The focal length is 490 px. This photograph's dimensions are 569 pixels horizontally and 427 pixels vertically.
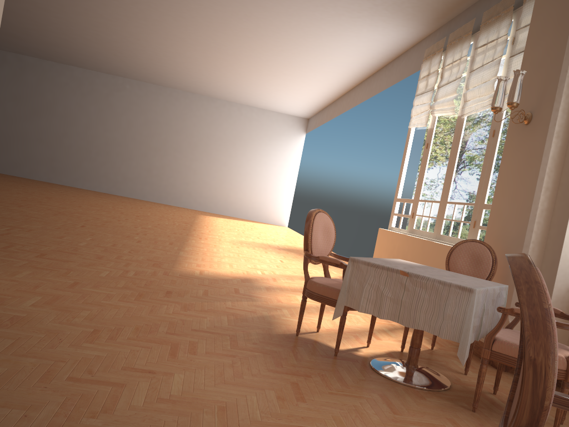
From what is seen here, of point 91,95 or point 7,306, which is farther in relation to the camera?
point 91,95

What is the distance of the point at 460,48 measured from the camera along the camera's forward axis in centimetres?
642

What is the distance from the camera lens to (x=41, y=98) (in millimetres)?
16512

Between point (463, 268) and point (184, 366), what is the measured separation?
2364 mm

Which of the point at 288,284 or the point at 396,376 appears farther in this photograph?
the point at 288,284

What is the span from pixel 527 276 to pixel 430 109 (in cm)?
632

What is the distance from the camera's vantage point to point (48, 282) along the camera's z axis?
3.68 meters

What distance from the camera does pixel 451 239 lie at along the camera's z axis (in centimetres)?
578

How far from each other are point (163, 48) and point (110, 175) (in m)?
6.44

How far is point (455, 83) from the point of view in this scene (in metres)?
6.31

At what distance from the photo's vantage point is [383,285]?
291cm

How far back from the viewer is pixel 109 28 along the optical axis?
11140 millimetres

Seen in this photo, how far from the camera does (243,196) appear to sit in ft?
58.1

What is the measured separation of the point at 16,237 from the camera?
17.3 ft

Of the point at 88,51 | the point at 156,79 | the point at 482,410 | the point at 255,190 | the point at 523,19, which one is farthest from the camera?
the point at 255,190

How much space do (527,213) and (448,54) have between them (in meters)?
3.77

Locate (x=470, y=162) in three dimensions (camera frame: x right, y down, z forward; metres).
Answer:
(2.15, -0.66, 5.71)

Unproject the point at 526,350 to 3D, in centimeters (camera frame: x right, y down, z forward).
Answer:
(43, 23, 88)

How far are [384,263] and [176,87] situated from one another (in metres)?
15.1

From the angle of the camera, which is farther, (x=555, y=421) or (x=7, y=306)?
(x=7, y=306)

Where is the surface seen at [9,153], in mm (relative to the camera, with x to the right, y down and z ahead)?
(-9206, -2198, 16475)

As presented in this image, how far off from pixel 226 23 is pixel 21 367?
8.34 meters

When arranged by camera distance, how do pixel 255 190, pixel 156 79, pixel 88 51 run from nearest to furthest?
pixel 88 51, pixel 156 79, pixel 255 190
